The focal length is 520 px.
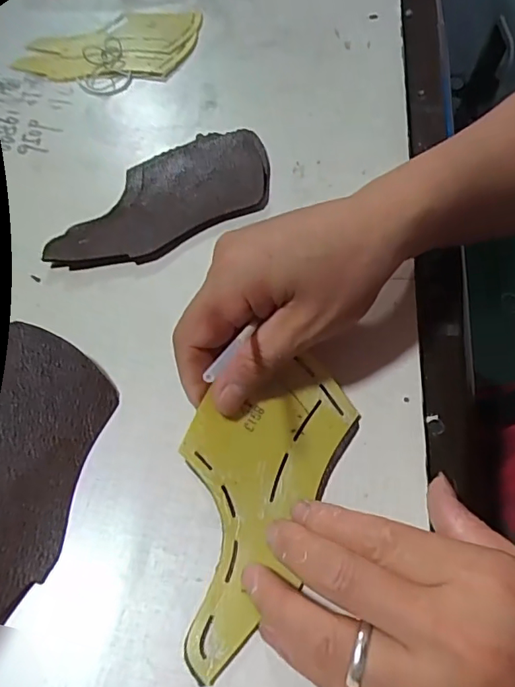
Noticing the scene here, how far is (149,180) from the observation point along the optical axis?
0.351m

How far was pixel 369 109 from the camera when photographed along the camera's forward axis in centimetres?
39.3

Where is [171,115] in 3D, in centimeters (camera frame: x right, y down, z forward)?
(-6.7, -17.7, 40.3)

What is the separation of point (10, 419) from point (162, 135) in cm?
24.2

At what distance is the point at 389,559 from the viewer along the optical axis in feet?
0.629

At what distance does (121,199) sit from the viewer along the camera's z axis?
1.153 ft

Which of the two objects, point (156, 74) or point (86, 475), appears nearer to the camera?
point (86, 475)

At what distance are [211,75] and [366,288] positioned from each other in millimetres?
286

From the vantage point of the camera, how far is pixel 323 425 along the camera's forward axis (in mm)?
257

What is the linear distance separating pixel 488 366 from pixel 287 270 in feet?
3.896

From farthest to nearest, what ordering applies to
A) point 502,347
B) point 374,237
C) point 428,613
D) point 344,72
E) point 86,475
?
1. point 502,347
2. point 344,72
3. point 86,475
4. point 374,237
5. point 428,613

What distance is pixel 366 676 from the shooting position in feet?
0.571

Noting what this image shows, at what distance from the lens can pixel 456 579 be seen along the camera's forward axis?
0.578ft

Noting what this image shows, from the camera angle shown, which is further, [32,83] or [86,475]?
[32,83]

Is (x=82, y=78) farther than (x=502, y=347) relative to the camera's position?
No

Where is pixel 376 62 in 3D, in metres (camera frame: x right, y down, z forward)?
(0.098, -0.231, 0.426)

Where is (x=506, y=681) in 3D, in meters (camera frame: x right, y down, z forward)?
(0.076, 0.102, 0.157)

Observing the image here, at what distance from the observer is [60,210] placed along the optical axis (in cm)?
36.1

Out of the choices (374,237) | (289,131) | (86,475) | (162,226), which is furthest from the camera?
(289,131)

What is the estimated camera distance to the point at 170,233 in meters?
0.332

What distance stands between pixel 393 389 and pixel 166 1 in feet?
1.495

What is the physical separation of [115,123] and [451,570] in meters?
0.378

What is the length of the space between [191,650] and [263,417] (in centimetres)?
10.3
